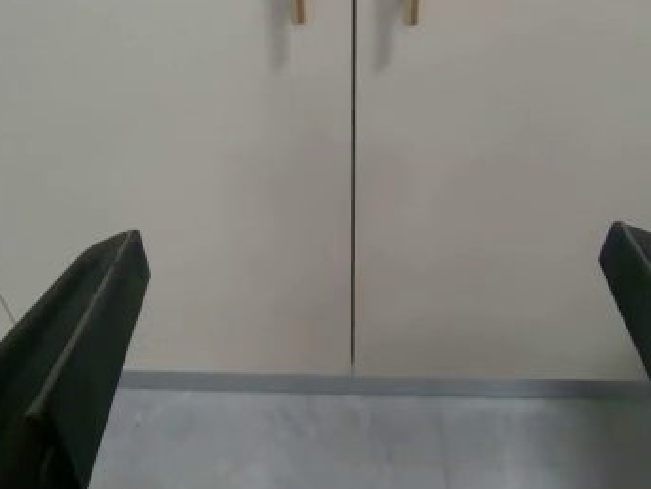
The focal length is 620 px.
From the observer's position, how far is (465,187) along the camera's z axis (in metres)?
0.542

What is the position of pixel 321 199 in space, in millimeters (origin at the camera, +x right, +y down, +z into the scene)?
(-4, -40, 561)

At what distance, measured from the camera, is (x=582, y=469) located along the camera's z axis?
2.407ft

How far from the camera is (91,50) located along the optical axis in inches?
18.87

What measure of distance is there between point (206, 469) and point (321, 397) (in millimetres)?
180

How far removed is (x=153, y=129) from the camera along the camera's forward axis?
1.714 feet

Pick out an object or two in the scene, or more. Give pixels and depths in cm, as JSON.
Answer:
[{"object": "cabinet doors", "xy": [559, 153], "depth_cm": 51.4}]

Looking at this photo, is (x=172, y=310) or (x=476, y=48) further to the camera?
(x=172, y=310)

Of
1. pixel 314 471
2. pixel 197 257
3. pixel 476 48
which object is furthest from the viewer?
pixel 314 471

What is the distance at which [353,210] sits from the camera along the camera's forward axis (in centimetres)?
56.8

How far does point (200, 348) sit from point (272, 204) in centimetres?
23.2

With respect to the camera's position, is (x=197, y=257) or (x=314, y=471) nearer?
(x=197, y=257)

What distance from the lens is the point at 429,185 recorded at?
1.782 feet

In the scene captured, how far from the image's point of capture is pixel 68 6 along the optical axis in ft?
1.503

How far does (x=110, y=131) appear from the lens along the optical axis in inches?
20.72

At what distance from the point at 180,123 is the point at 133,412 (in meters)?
0.477

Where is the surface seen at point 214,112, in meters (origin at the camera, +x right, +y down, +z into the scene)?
(-0.092, -0.108, 0.509)

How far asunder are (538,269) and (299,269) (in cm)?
23.8
